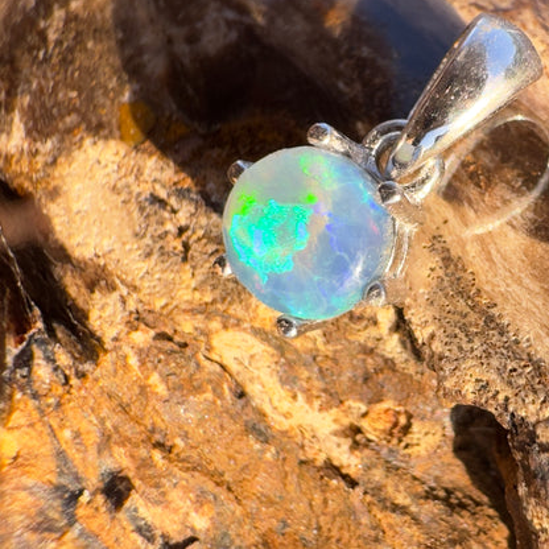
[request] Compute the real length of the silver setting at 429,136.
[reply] 1.3 centimeters
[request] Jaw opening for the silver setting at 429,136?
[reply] 0.8 centimeters
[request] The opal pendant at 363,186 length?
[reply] 1.3 centimeters
